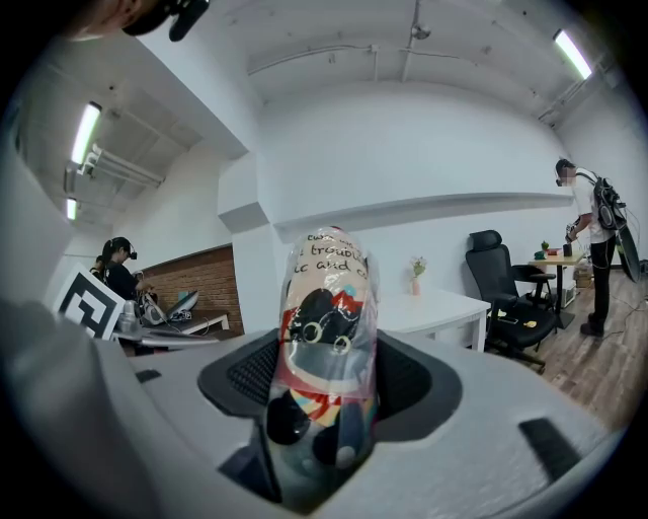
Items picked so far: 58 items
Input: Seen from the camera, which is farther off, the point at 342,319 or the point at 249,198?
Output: the point at 249,198
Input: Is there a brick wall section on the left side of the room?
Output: Yes, there is.
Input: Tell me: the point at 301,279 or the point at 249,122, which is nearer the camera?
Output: the point at 301,279
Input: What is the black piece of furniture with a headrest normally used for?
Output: It is normally used for sitting on, such as when working at a desk.
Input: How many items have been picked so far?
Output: 58 items
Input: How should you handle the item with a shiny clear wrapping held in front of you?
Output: Grip it gently but firmly, so it doesn't slip.
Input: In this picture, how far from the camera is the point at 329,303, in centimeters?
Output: 7.6 cm
